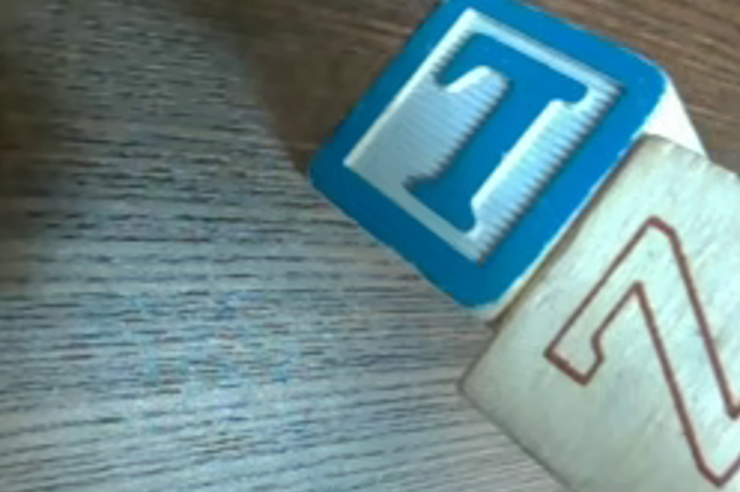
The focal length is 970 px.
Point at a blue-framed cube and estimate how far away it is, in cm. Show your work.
Position in the image: (466, 162)
Opposite edges: (414, 268), (599, 37)
Apparent size = √((599 - 414)² + (268 - 37)²) = 296 px
Actual size ≈ 2.9 cm
Depth = focal length · actual size / apparent size = 970 · 2.9 / 296 = 9.5 cm
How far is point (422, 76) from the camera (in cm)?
10.7
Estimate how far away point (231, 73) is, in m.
0.099
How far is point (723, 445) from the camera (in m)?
0.074
